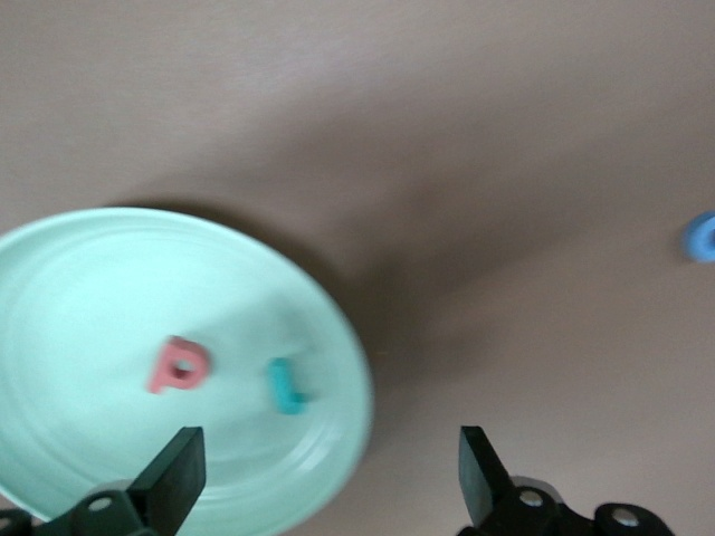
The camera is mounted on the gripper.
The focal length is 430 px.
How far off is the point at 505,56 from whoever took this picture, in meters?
approximately 0.183m
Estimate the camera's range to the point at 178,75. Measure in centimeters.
approximately 17.9cm
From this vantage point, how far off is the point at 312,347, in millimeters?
approximately 216mm
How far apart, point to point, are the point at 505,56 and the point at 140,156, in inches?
approximately 6.5in
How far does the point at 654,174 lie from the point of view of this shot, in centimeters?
approximately 20.5cm
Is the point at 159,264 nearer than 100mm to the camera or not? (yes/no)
no
